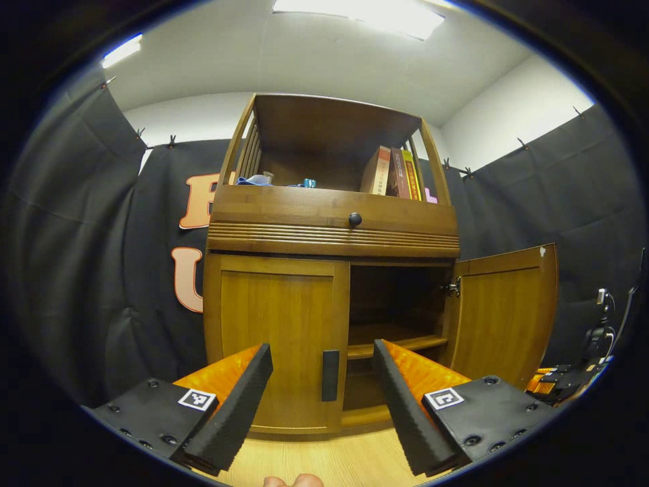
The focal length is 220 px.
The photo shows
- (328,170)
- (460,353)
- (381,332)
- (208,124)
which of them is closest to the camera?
(460,353)

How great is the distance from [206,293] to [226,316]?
0.059 metres

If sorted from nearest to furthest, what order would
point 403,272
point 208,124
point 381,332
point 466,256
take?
point 381,332 < point 403,272 < point 466,256 < point 208,124

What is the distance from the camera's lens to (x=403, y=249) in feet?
1.432

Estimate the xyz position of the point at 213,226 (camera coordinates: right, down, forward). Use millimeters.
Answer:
(-212, -38, 376)

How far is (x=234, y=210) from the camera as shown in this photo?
39.1cm

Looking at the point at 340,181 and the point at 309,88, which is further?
the point at 309,88

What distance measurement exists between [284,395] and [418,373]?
15.18 inches

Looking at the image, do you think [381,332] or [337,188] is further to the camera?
[337,188]

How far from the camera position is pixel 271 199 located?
410 millimetres

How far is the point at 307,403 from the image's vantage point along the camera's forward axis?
337 mm

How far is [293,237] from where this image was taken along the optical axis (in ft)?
1.307

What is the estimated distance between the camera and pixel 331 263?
1.333ft

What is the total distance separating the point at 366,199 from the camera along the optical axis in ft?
1.471

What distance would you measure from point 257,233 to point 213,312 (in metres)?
0.189

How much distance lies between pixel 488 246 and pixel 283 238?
48.49 inches

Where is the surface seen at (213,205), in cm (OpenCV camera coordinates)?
(-22.0, -8.8, 38.7)

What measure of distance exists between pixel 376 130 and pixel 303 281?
0.700 m

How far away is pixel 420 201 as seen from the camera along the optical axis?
477mm

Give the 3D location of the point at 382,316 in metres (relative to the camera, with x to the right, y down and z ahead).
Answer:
(0.227, 0.318, 0.771)

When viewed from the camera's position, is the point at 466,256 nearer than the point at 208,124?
Yes

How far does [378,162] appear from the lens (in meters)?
0.651

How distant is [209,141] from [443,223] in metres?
1.238
